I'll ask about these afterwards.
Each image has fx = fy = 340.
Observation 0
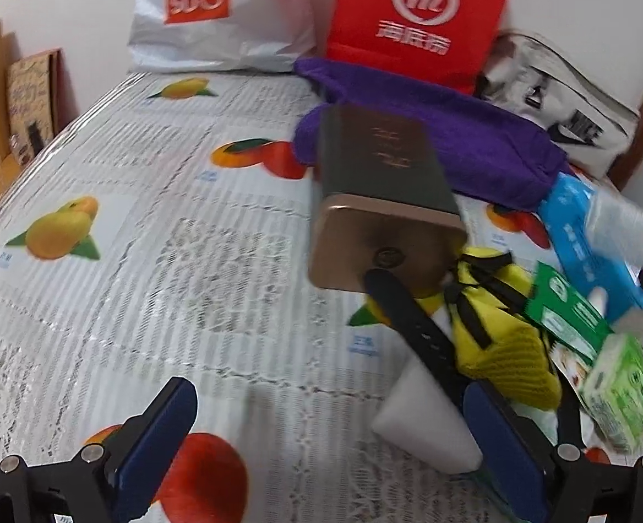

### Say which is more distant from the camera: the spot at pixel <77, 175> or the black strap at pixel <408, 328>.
the spot at pixel <77, 175>

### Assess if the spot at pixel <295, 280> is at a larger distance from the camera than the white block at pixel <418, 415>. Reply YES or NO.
YES

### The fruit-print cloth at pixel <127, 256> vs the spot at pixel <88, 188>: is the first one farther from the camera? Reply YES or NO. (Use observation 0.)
NO

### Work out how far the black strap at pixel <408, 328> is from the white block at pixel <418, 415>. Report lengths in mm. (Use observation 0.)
41 mm

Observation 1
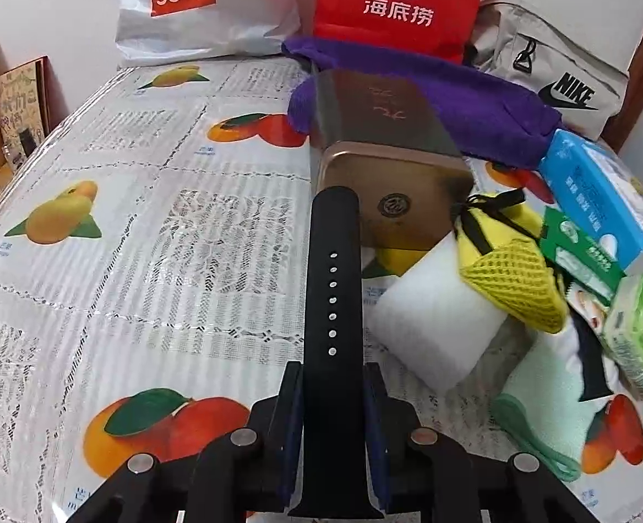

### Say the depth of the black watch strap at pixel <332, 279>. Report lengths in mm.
129 mm

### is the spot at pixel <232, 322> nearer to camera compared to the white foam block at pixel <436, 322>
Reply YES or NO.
NO

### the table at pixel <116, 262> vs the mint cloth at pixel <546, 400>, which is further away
the table

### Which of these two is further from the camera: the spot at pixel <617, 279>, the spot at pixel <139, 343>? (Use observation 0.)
the spot at pixel <617, 279>

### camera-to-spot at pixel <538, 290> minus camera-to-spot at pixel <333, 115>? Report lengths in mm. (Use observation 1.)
-52 mm

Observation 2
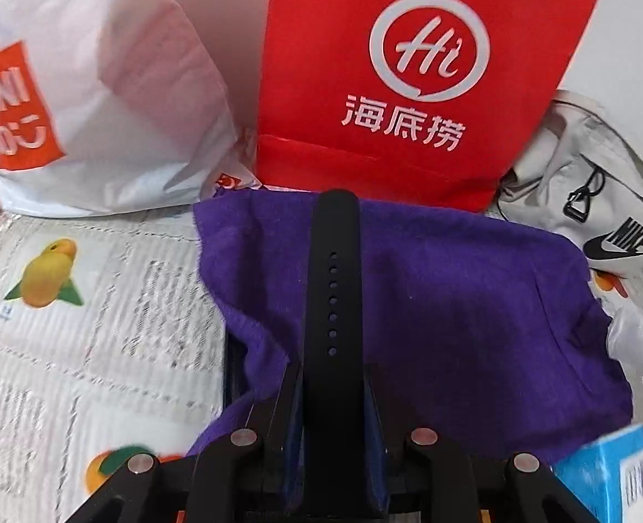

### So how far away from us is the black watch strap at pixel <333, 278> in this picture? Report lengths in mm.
130 mm

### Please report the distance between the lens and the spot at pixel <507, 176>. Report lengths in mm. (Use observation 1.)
279 mm

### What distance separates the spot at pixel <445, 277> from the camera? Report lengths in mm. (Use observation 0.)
192 mm

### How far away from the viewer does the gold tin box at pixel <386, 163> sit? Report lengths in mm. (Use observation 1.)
154 mm

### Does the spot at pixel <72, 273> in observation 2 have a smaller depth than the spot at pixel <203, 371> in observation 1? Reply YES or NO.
NO

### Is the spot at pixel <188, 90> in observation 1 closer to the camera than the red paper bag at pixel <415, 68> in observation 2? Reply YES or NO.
NO

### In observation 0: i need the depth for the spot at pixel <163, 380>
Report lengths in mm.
145 mm

